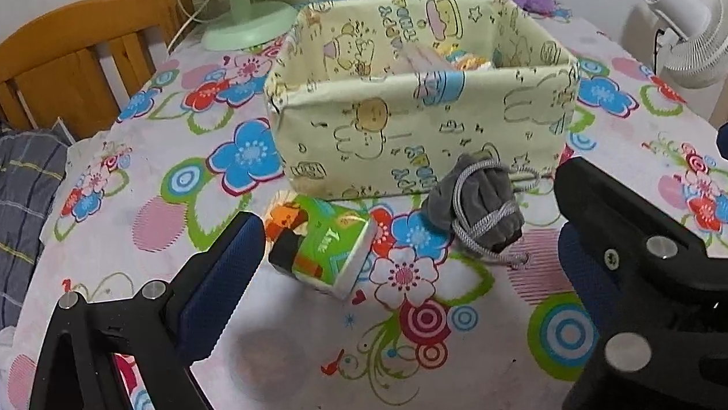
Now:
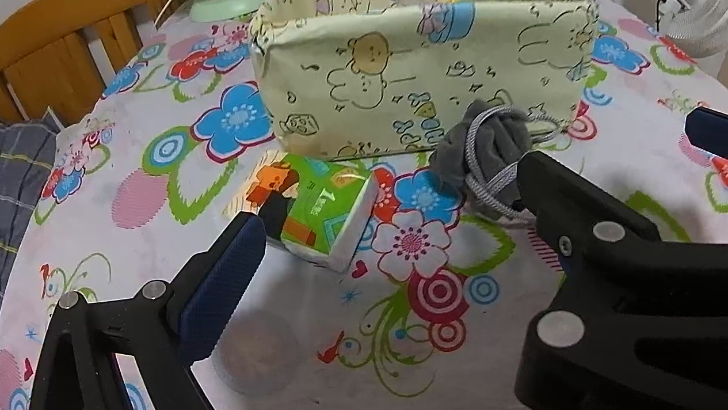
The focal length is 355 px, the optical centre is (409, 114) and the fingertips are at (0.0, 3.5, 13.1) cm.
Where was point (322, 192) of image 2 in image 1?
[328, 231]
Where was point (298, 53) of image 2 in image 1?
[309, 113]
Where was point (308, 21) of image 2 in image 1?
[318, 86]
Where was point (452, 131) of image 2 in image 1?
[442, 182]
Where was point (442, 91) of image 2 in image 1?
[435, 144]
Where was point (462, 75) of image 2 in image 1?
[453, 131]
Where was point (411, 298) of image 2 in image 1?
[402, 323]
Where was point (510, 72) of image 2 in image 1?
[497, 128]
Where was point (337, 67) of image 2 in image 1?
[343, 125]
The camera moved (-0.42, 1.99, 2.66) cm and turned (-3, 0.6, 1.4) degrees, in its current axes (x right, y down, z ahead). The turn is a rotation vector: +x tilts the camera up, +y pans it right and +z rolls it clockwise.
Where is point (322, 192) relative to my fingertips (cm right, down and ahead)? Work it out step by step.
Same point in image 1: (328, 231)
Lens distortion: too large to triangulate
Depth ~ 17.1 cm
Right of the camera ~ -4.4 cm
Down from the camera ~ 3.9 cm
Offset = (right, down, depth) - fingertips = (-4.4, 3.9, 17.1) - (0.0, 3.5, 13.1) = (-4.4, 0.4, 4.0) cm
Would closing now pinch that exact spot? no
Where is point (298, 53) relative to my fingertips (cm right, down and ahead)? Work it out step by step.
Same point in image 1: (309, 113)
Lens distortion: small
Corrected for the turn = (309, 113) rotated by (3, -0.6, -1.4) degrees = (305, 97)
Parallax in y = 97 - 53 = 44 px
Pixels from centre = 97 - 114 = -17 px
Depth = (focal length * move down - pixels from centre * move ahead) / parallax = (355 * 1.99 - (-17) * 2.66) / 44 = (706.45 - (-45.22)) / 44 = 751.67 / 44 = 17.1 cm
Right of the camera ~ -5.6 cm
Down from the camera ~ -3.1 cm
Offset = (right, down, depth) - fingertips = (-5.6, -3.1, 17.1) - (0.0, 3.5, 13.1) = (-5.6, -6.6, 4.0) cm
Would closing now pinch that exact spot? no
